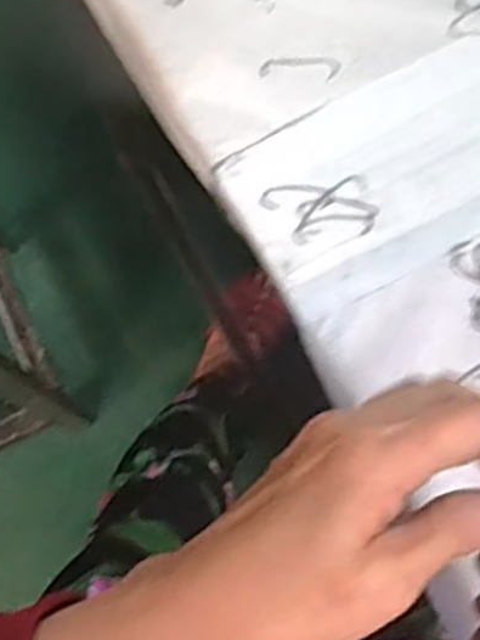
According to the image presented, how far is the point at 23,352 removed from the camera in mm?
1130

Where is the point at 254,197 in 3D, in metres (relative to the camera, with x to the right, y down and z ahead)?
(0.008, -0.065, 0.466)

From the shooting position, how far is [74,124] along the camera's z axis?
49.53 inches

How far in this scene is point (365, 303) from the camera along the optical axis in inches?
17.86

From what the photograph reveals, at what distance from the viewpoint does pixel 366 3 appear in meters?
0.493

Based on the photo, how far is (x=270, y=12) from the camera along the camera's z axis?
490 millimetres

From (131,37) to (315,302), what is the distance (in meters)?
0.182

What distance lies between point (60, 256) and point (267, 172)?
0.848 metres

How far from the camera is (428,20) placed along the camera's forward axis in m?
0.490

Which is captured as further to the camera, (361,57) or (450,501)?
(361,57)

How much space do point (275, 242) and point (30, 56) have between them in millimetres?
1134

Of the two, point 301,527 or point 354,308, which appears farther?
point 354,308

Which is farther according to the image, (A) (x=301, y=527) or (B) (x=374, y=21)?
(B) (x=374, y=21)

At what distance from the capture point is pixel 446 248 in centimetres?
45.8

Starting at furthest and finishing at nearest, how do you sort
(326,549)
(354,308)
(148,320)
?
1. (148,320)
2. (354,308)
3. (326,549)

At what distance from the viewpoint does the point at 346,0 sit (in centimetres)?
49.2

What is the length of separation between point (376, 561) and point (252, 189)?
256mm

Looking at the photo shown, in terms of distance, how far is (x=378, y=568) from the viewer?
0.835ft

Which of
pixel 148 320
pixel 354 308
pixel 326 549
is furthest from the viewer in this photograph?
pixel 148 320

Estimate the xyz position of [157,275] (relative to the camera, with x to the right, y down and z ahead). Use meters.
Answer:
(-0.116, -0.062, 1.226)

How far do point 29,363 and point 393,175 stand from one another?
76.4 cm

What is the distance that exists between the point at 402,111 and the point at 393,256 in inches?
3.24

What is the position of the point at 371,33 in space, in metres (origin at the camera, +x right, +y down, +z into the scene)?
(0.073, -0.159, 0.487)
